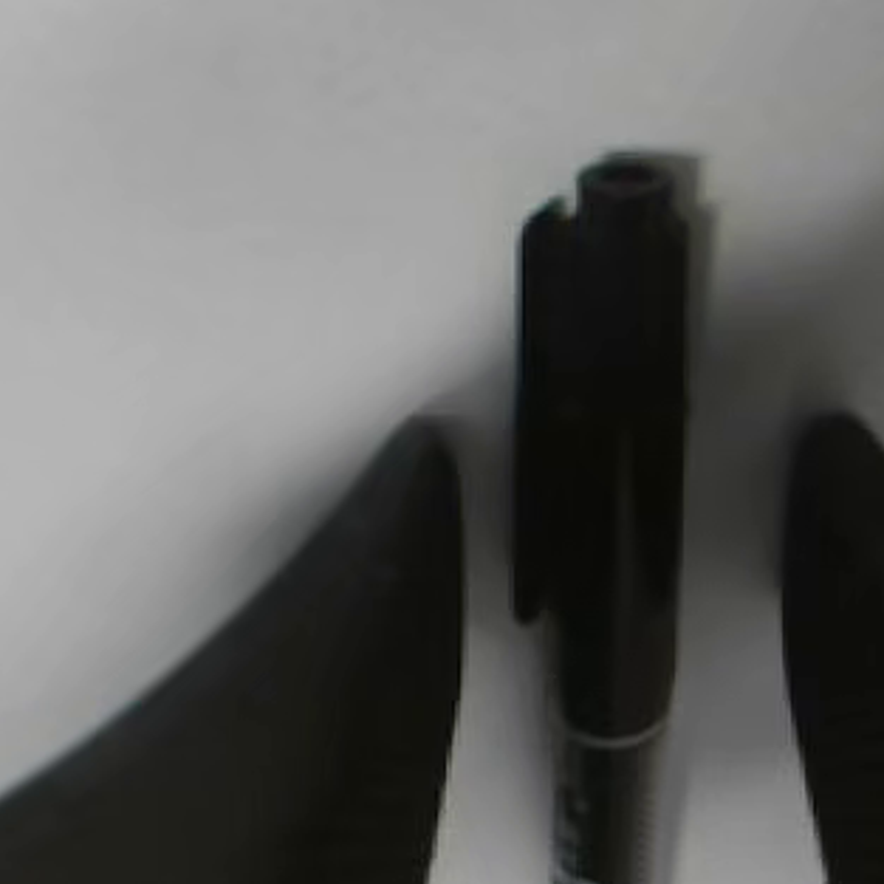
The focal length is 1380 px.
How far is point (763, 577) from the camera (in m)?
0.117
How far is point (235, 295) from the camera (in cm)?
10.9
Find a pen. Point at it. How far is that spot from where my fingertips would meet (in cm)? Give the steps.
Where the fingertips would meet: pixel (631, 535), depth ≈ 12.1 cm
Pen: pixel (602, 549), depth ≈ 10.7 cm
Ahead = object depth - fingertip depth = 10.7 - 12.1 = -1.4 cm
Right of the fingertips ≈ -0.2 cm
Down from the fingertips ≈ -0.2 cm
Distance = sqrt(ahead^2 + right^2 + down^2) = sqrt((-1.4)^2 + (-0.2)^2 + (-0.2)^2) = 1.4 cm
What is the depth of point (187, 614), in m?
0.122
